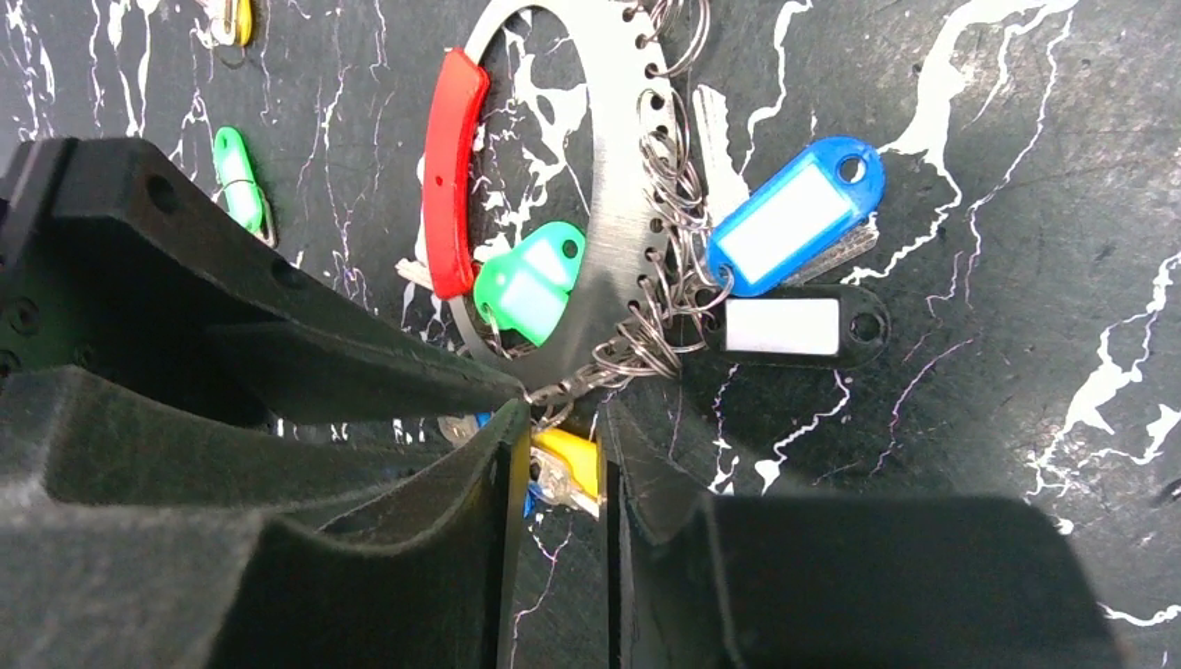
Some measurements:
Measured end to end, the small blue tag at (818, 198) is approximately 49mm.
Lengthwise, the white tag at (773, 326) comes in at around 30mm.
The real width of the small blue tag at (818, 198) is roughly 21mm.
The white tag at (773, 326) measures 14mm across.
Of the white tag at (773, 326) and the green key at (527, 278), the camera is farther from the green key.
